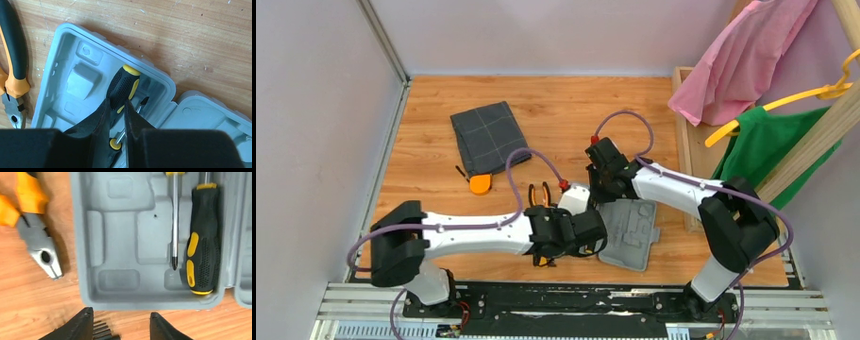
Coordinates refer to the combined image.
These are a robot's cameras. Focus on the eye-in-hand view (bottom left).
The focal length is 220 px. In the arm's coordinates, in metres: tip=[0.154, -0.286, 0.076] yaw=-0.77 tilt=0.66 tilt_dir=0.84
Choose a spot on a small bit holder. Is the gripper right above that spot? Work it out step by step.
Small bit holder: at (105, 335)
Where the gripper would land: (123, 300)
Gap right in the image ≈ -0.017 m
Gap up in the image ≈ -0.041 m
Image right, in the arm's axes = (cos(yaw), sin(yaw)) = (cos(-0.77), sin(-0.77)) = (0.718, -0.696)
Image up, in the arm's axes = (-sin(yaw), cos(yaw)) = (0.696, 0.718)
Move = gap right * image right + gap up * image up = -0.017 * (0.718, -0.696) + (-0.041) * (0.696, 0.718) = (-0.041, -0.018) m
New position = tip + move = (0.154, -0.286) + (-0.041, -0.018) = (0.113, -0.304) m
Length of the move = sqrt((-0.041)^2 + (-0.018)^2) = 0.045 m
Lined up (within 0.02 m)? 0.045 >= 0.02, so no
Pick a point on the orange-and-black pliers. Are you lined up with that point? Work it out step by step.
Orange-and-black pliers: at (21, 207)
Where the gripper would land: (123, 300)
Gap right in the image ≈ -0.083 m
Gap up in the image ≈ 0.074 m
Image right, in the arm's axes = (cos(yaw), sin(yaw)) = (cos(-0.77), sin(-0.77)) = (0.718, -0.696)
Image up, in the arm's axes = (-sin(yaw), cos(yaw)) = (0.696, 0.718)
Move = gap right * image right + gap up * image up = -0.083 * (0.718, -0.696) + 0.074 * (0.696, 0.718) = (-0.008, 0.111) m
New position = tip + move = (0.154, -0.286) + (-0.008, 0.111) = (0.146, -0.175) m
Length of the move = sqrt((-0.008)^2 + 0.111^2) = 0.111 m
Lined up (within 0.02 m)? 0.111 >= 0.02, so no
